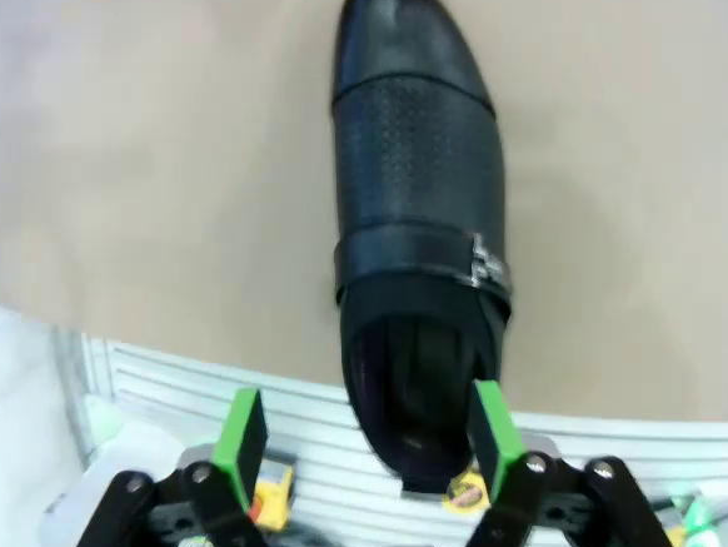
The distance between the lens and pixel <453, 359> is 7.3in.
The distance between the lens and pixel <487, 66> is 9.1in.
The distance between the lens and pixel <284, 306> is 11.6in.
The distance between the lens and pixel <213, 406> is 19.9in.
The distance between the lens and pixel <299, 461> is 19.9in.
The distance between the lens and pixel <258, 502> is 17.7in.
